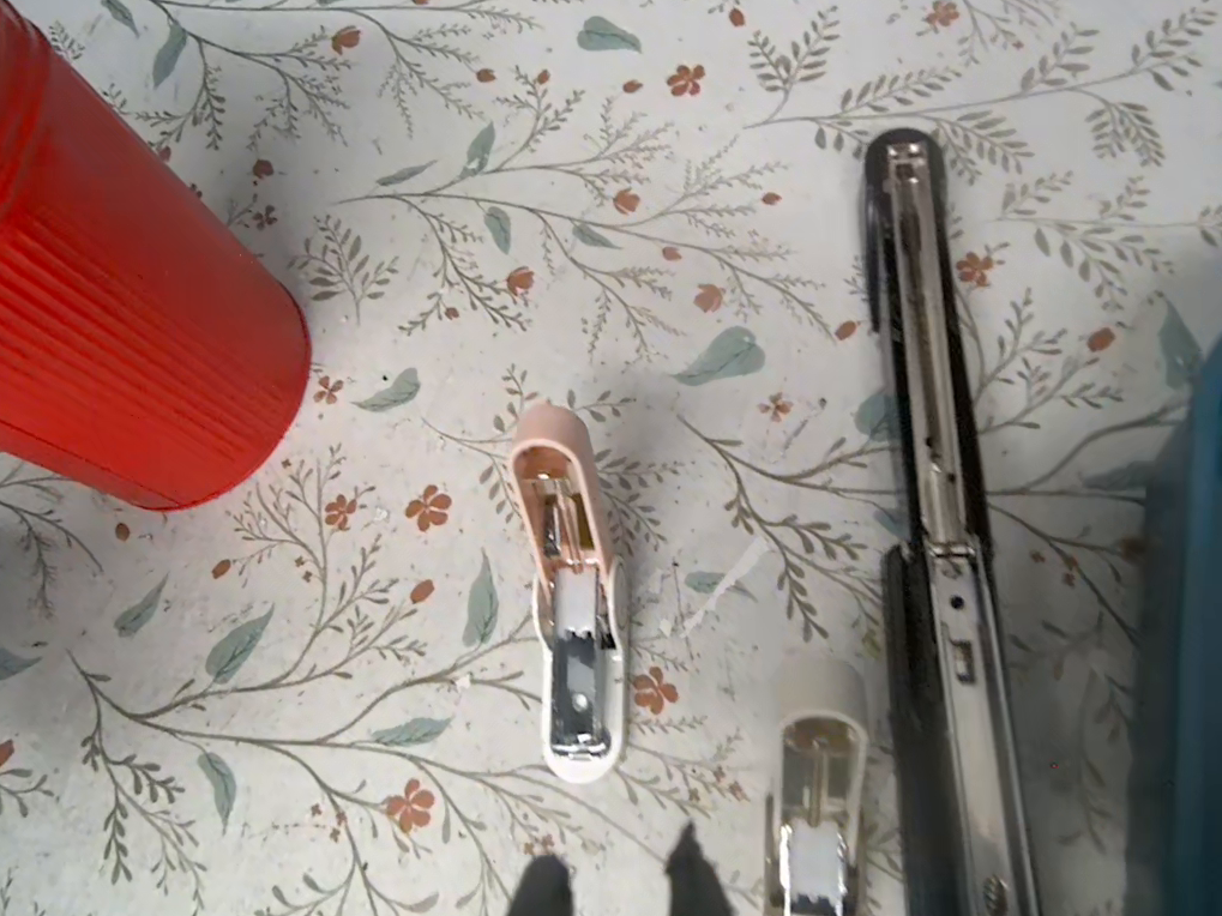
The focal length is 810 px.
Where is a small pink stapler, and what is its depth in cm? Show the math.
Pixel: (573, 615)
Edge pixels: (548, 403), (593, 780)
Apparent span = √((593 - 548)² + (780 - 403)²) = 380 px
Physical span ≈ 11.3 cm
Depth = focal length × physical span / apparent span = 810 × 11.3 / 380 = 24.1 cm
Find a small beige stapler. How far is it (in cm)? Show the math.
Pixel: (817, 889)
Edge pixels: (765, 865), (860, 869)
Apparent span = √((860 - 765)² + (869 - 865)²) = 95 px
Physical span ≈ 2.5 cm
Depth = focal length × physical span / apparent span = 810 × 2.5 / 95 = 21.3 cm
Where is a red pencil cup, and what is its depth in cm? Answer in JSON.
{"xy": [13, 279], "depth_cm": 21.7}
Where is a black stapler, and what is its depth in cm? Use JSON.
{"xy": [949, 615], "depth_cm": 23.1}
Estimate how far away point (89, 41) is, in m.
0.426
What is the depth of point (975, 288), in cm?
29.1
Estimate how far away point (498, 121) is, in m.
0.358
